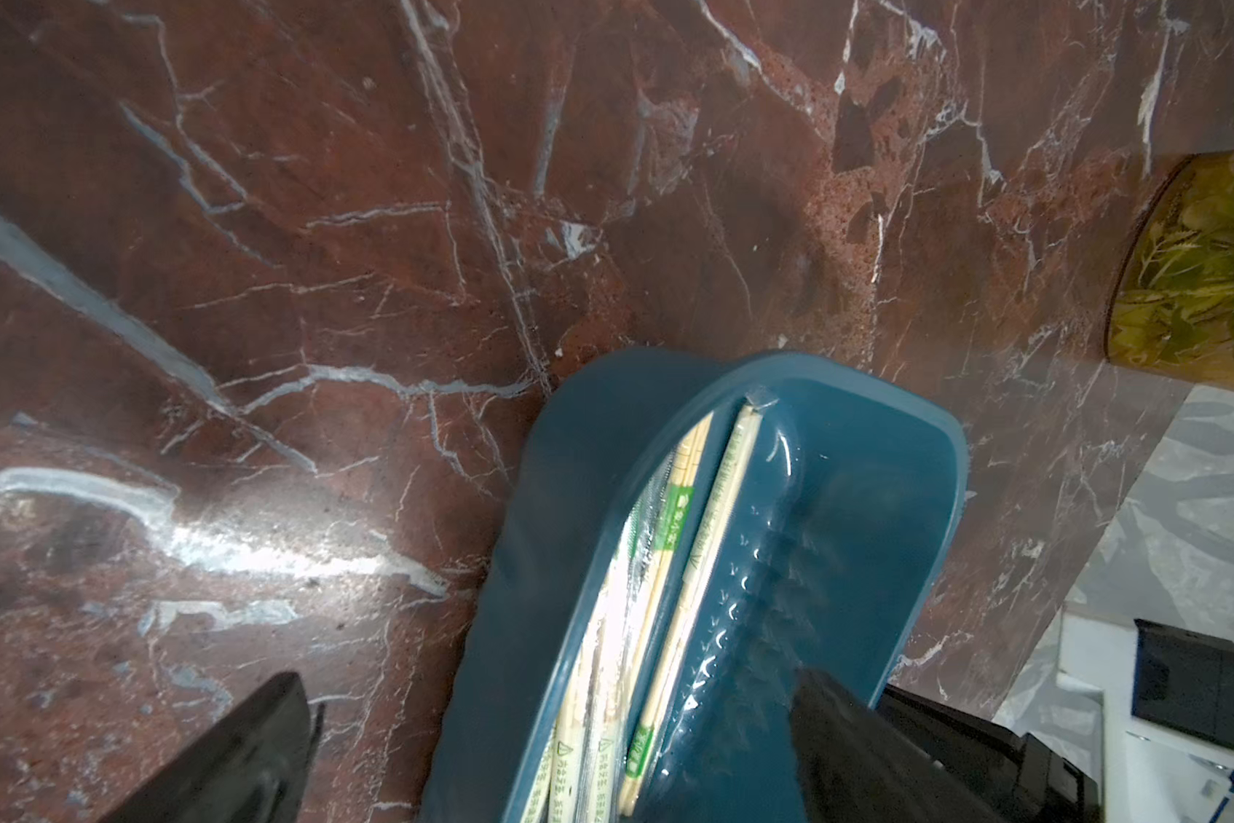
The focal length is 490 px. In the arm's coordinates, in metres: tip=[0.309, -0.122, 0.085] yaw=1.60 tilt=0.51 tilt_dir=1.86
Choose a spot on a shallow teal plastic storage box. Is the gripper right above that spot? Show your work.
Shallow teal plastic storage box: pixel (863, 510)
Going straight down, the gripper lands at: (436, 515)
Error right in the image ≈ 0.170 m
Error up in the image ≈ -0.024 m
Image right, in the arm's axes = (cos(yaw), sin(yaw)) = (cos(1.60), sin(1.60)) = (-0.029, 1.000)
Image up, in the arm's axes = (-sin(yaw), cos(yaw)) = (-1.000, -0.029)
Move = error right × image right + error up × image up = 0.170 × (-0.029, 1.000) + (-0.024) × (-1.000, -0.029) = (0.019, 0.171) m
New position = tip + move = (0.309, -0.122) + (0.019, 0.171) = (0.328, 0.049) m
Distance to move = √(0.019² + 0.171²) = 0.172 m
Lined up (within 0.02 m)? 0.172 ≥ 0.02, so no
